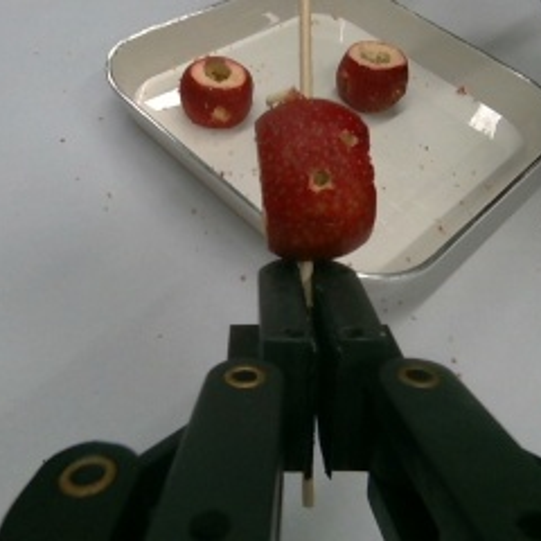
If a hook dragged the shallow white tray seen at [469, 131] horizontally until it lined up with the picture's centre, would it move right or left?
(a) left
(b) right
a
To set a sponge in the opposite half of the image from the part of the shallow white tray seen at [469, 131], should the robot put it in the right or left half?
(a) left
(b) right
a
